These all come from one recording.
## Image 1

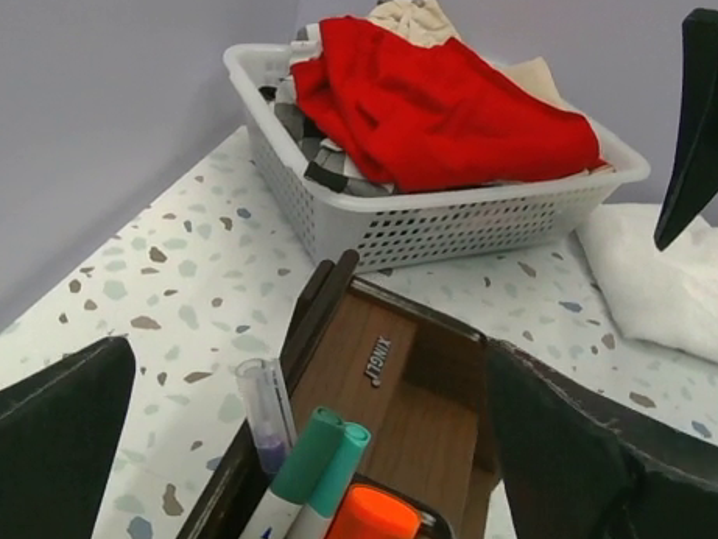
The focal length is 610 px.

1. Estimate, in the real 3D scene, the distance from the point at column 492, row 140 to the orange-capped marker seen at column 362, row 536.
Roughly 0.333 metres
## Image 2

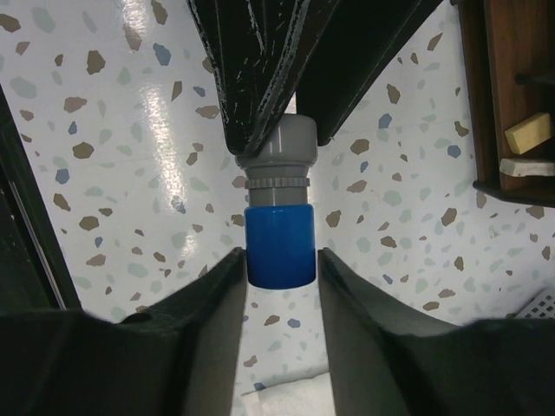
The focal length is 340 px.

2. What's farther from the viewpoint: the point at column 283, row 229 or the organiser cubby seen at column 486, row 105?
The organiser cubby seen at column 486, row 105
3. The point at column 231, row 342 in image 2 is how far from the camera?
Roughly 0.107 metres
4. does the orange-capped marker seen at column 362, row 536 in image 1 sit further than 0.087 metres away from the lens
Yes
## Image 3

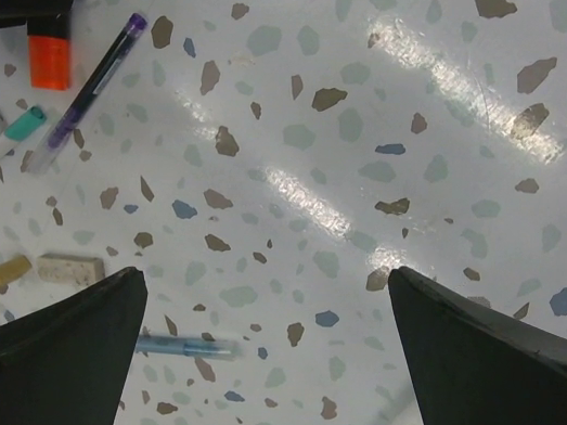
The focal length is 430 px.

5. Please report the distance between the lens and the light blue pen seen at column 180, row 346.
Roughly 0.312 metres
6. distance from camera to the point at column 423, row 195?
Roughly 0.248 metres
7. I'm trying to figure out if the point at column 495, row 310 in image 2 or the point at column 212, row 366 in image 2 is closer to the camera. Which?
The point at column 212, row 366 in image 2
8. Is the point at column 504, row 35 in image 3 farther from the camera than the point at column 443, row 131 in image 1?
No
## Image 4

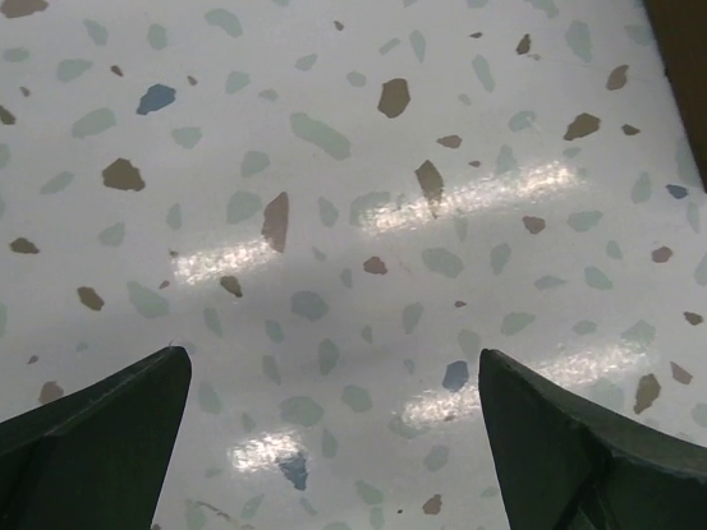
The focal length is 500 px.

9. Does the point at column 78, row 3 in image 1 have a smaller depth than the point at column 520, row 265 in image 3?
No
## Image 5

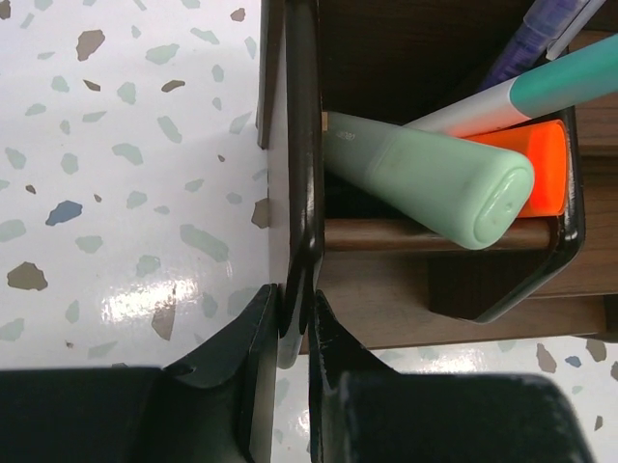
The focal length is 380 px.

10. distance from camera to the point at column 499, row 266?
Roughly 0.133 metres
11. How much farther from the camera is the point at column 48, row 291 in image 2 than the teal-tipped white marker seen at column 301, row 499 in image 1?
0.153 metres
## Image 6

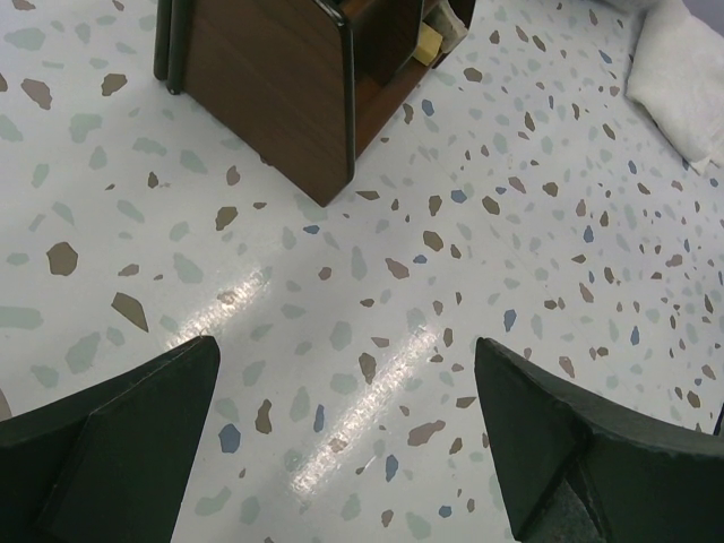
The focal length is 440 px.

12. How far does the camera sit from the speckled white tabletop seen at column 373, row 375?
Roughly 0.294 metres
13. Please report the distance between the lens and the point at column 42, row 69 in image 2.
Roughly 0.284 metres
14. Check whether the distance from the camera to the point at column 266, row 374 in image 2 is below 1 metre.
Yes
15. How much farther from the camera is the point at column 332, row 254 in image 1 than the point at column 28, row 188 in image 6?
0.234 metres
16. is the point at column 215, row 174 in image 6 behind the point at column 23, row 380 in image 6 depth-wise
Yes
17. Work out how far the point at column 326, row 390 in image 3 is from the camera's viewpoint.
Roughly 0.299 metres
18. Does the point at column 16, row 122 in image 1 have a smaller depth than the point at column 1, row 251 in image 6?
No
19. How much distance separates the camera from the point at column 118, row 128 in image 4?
Roughly 0.231 metres
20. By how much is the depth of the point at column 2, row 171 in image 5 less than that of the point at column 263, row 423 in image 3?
0.118 metres
